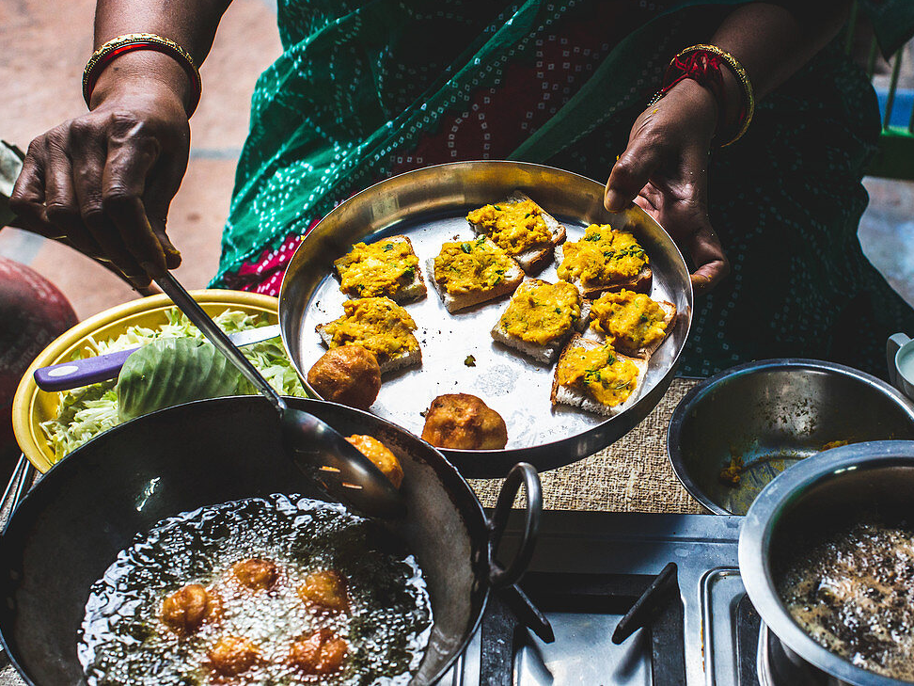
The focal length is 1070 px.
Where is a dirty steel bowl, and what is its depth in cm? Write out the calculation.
Location: (778, 422)
Edges: (669, 450), (900, 394)
Size in the image = √((900 - 669)² + (450 - 394)²) = 238 px
Actual size ≈ 19.5 cm
Depth = focal length × actual size / size in the image = 1070 × 19.5 / 238 = 87.7 cm
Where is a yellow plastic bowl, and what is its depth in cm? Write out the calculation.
Location: (105, 331)
Edges: (12, 411), (269, 295)
Size in the image = √((269 - 12)² + (411 - 295)²) = 282 px
Actual size ≈ 24.7 cm
Depth = focal length × actual size / size in the image = 1070 × 24.7 / 282 = 93.7 cm
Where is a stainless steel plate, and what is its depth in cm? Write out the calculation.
Location: (471, 329)
Edges: (307, 236), (667, 386)
Size in the image = √((667 - 307)² + (386 - 236)²) = 390 px
Actual size ≈ 32.0 cm
Depth = focal length × actual size / size in the image = 1070 × 32.0 / 390 = 87.8 cm
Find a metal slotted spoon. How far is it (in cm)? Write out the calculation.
Location: (304, 428)
Edges: (159, 277), (390, 518)
Size in the image = √((390 - 159)² + (518 - 277)²) = 334 px
Actual size ≈ 21.0 cm
Depth = focal length × actual size / size in the image = 1070 × 21.0 / 334 = 67.3 cm
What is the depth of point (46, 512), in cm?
65.2
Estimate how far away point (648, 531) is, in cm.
73.3
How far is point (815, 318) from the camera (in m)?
1.032
